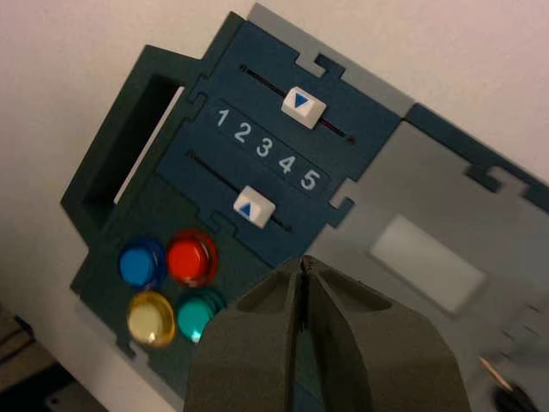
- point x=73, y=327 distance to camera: 35cm.
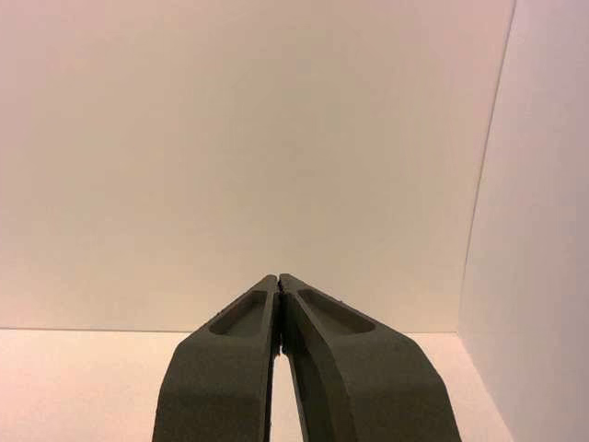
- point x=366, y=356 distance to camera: 8cm.
